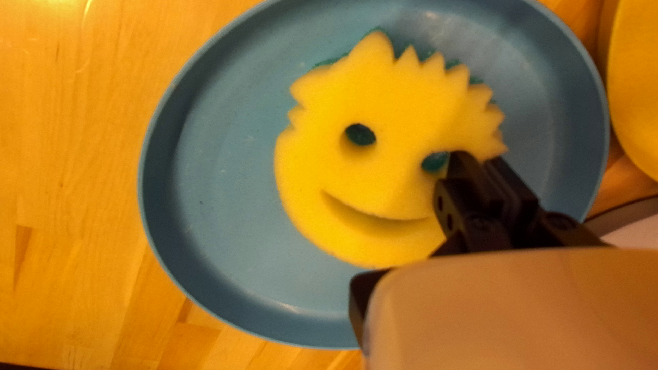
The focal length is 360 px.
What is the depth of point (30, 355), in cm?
28.3
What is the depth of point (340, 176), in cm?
16.0
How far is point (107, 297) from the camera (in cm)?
25.4
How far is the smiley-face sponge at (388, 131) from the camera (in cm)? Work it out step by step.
Real size ~ 9.9 cm
Edges: (312, 242), (441, 55)
Apparent size = sqrt((441 - 312)**2 + (242 - 55)**2) = 227 px
Distance = focal length * real size / apparent size = 360 * 9.9 / 227 = 15.7 cm
